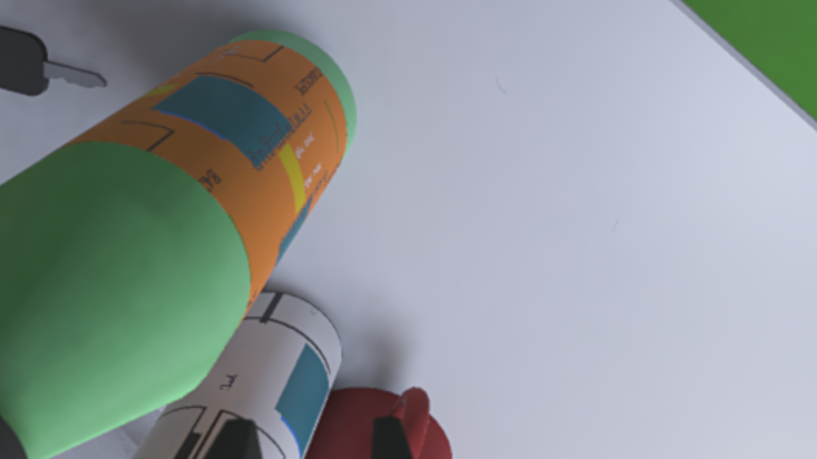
**Is the can right of the gripper or left of it?**
left

**how far is the can in front of gripper along the direction its pointing
Give it in inches. Leave out the unit.**
4.1

**pointing line of jaws within 0.7 inches of the bottle
Reply YES or NO.**
NO

**Is the fingertip distance to point <2, 357> shorter than 4 inches? Reply YES or NO.**
YES

**Estimate how much forward motion is left before the fingertips draw level with the bottle. Give it in inches. Leave out the unit.**
1.5

